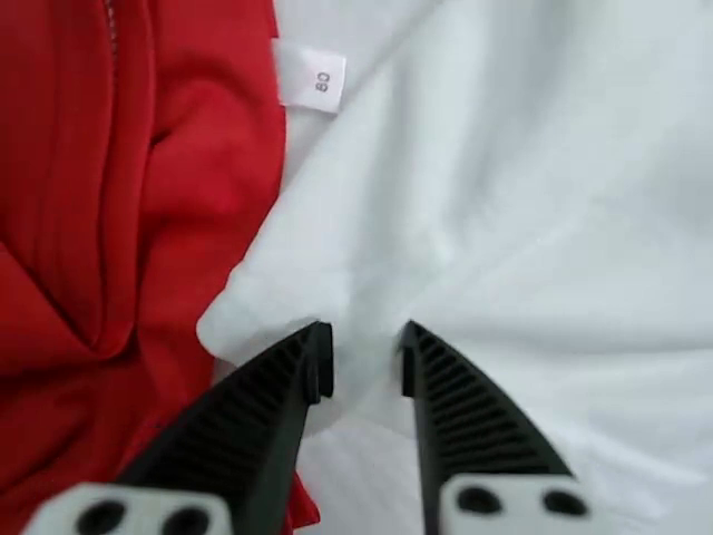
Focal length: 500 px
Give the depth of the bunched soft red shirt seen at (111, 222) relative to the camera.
approx. 12.7 cm

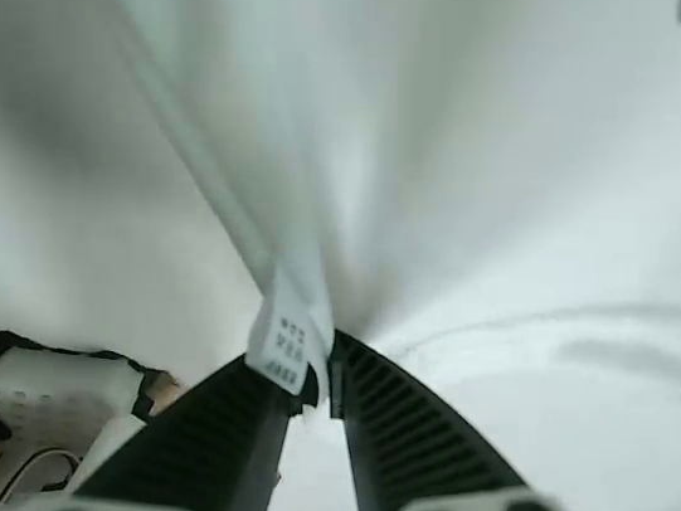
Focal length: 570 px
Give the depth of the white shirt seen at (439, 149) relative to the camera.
approx. 11.8 cm

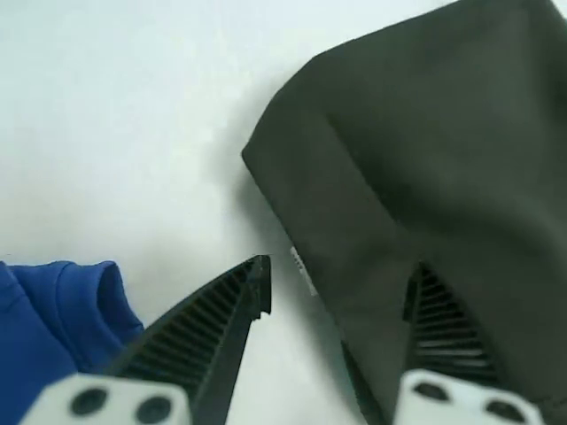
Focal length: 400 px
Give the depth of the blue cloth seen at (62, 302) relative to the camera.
approx. 16.0 cm

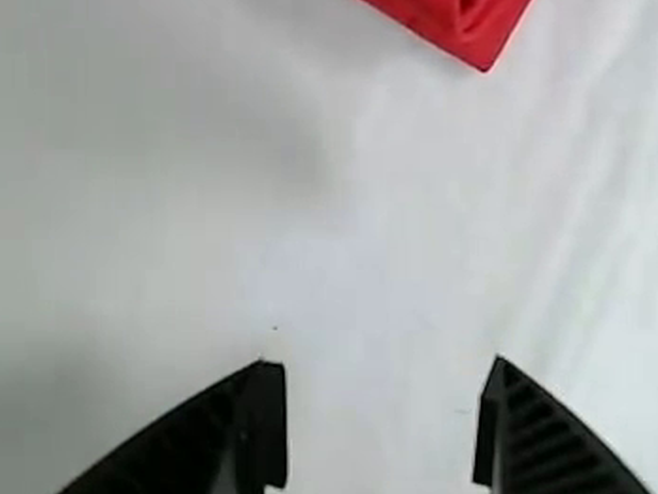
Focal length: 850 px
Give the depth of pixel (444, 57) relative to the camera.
approx. 15.5 cm

